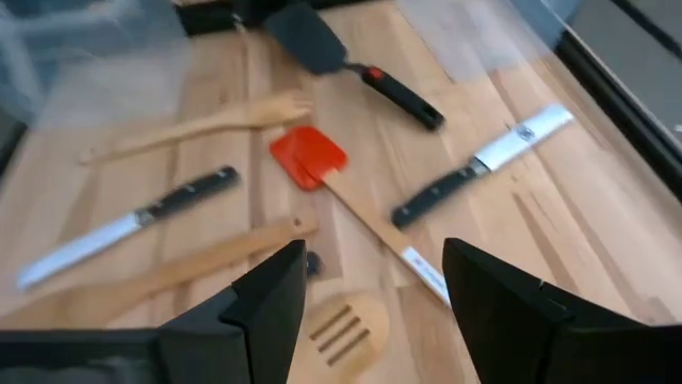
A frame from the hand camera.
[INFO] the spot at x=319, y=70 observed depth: 0.478 metres
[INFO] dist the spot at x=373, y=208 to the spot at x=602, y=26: 2.107 metres
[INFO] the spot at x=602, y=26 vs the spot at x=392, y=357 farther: The spot at x=602, y=26
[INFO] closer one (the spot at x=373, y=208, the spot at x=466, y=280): The spot at x=466, y=280
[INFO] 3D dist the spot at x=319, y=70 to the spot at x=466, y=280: 0.438 metres
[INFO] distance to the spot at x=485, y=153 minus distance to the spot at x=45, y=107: -0.108 metres
